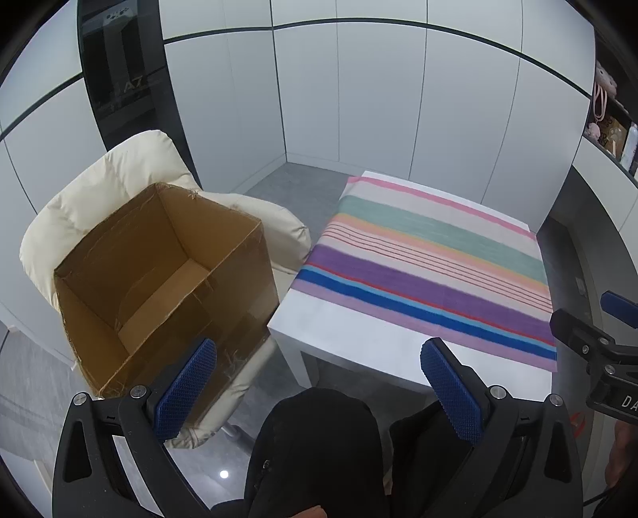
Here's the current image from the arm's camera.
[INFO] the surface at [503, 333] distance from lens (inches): 13.4
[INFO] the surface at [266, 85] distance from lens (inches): 46.5
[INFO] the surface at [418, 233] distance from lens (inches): 20.0
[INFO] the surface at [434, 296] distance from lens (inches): 15.9
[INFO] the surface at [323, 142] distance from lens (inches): 57.4
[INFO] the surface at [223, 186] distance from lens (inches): 50.5
